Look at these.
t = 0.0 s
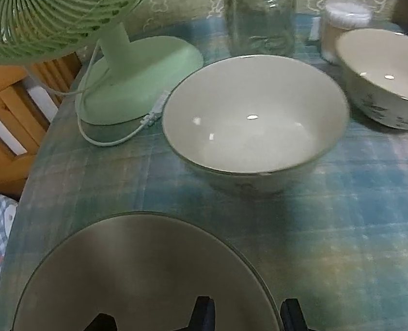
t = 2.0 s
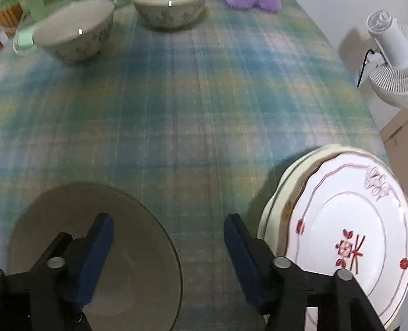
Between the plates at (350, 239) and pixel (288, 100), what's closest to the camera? The plates at (350, 239).
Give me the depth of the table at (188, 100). Around 10.2 inches.
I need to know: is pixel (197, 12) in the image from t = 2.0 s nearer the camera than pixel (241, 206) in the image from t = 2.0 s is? Nope.
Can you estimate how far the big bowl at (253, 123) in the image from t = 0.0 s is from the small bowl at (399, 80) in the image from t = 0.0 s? Around 6.6 inches.
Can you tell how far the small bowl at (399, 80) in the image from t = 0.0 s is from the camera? Around 10.1 inches.
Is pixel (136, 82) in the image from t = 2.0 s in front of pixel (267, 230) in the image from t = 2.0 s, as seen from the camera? Nope.
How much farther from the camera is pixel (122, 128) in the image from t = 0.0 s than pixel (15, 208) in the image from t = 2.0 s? 5.3 inches.
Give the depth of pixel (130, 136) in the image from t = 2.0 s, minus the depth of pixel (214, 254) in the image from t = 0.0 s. 4.7 inches.
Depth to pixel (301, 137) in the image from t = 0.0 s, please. Around 9.2 inches.
